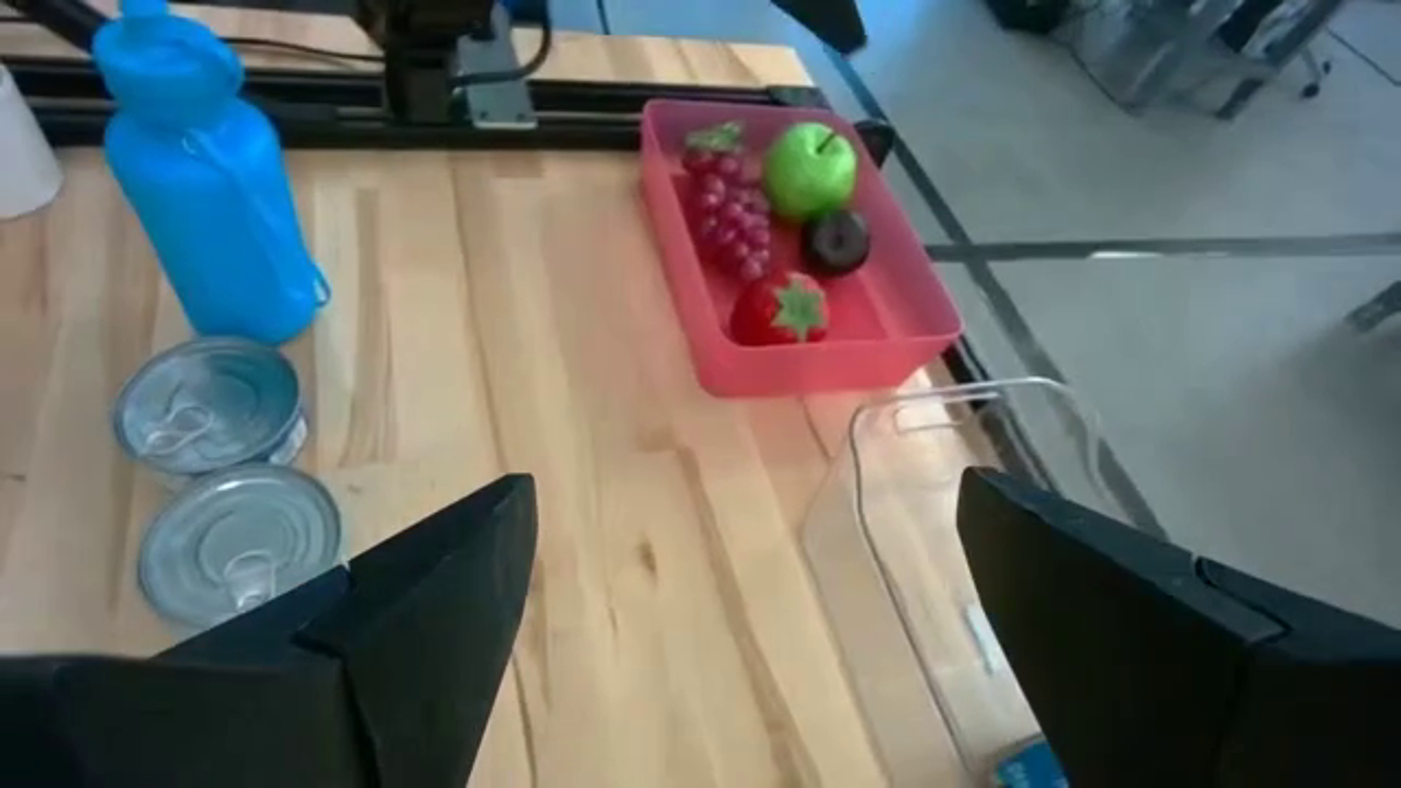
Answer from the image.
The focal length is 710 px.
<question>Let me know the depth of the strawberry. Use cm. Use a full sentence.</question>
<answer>The image puts the strawberry at a depth of 47.8cm.</answer>
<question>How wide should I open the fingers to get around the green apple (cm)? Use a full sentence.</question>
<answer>The width across the green apple works out to 7.6cm.</answer>
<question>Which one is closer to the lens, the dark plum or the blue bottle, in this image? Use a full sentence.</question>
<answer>Of the dark plum and the blue bottle, nearest the camera position is the blue bottle.</answer>
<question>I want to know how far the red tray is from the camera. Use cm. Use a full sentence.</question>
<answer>The distance between the lens and the red tray is 47.7cm.</answer>
